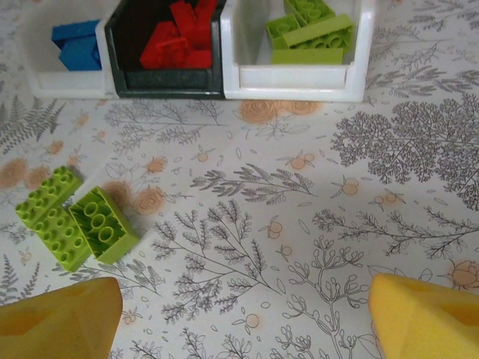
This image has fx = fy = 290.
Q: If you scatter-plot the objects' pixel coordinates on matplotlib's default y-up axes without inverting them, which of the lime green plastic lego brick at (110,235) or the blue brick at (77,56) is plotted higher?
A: the lime green plastic lego brick
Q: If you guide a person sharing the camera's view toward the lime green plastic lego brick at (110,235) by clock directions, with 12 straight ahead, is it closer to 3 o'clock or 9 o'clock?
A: 9 o'clock
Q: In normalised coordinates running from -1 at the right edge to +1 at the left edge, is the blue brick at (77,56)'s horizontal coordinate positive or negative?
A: positive
